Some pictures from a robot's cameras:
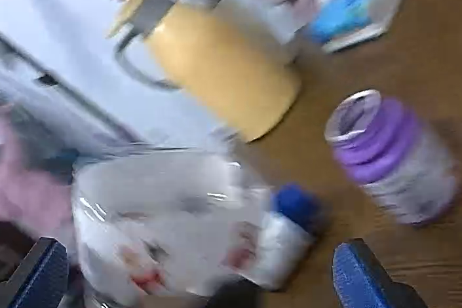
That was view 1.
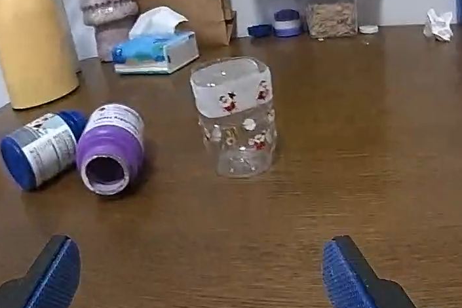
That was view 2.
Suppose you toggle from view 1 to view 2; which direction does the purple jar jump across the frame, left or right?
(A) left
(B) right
A

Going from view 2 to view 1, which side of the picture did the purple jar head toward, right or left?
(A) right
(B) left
A

